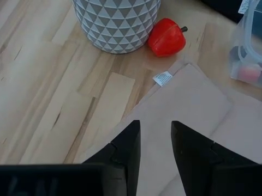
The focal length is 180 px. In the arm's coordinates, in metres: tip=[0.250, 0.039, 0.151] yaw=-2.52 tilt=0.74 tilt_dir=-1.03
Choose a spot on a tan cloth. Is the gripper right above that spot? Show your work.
Tan cloth: at (204, 120)
Spot straight below the gripper: (139, 154)
Gap right in the image: about 0.102 m
Gap up in the image: about 0.051 m
Image right, in the arm's axes = (cos(yaw), sin(yaw)) = (cos(-2.52), sin(-2.52)) = (-0.813, -0.582)
Image up, in the arm's axes = (-sin(yaw), cos(yaw)) = (0.582, -0.813)
Move = gap right * image right + gap up * image up = 0.102 * (-0.813, -0.582) + 0.051 * (0.582, -0.813) = (-0.053, -0.101) m
New position = tip + move = (0.250, 0.039) + (-0.053, -0.101) = (0.197, -0.062) m
Distance to move = sqrt((-0.053)^2 + (-0.101)^2) = 0.114 m
Lined up (within 0.02 m)? 0.114 >= 0.02, so no
